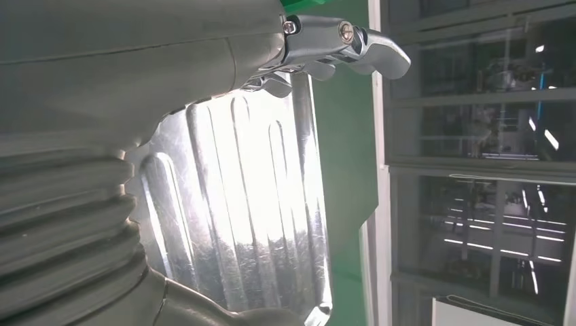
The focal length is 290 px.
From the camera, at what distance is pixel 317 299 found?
381 mm
